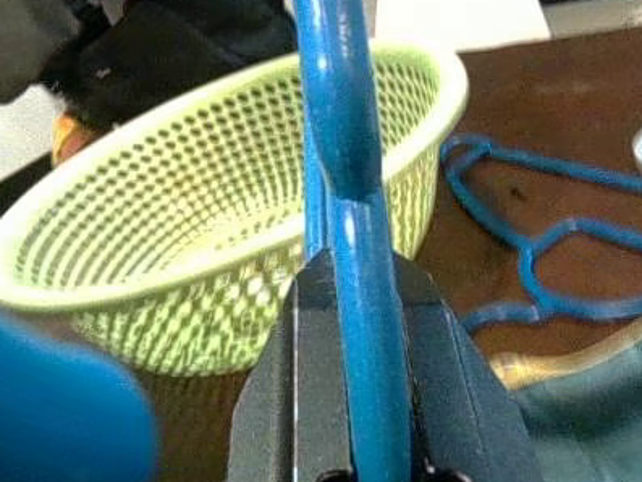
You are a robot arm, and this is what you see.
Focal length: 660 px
the point at [160, 249] vs the point at [296, 416] closest:
The point at [296, 416]
measured depth of the point at [154, 227]:
18in
camera proximity the point at [154, 335] vs the point at [277, 104]:
The point at [154, 335]
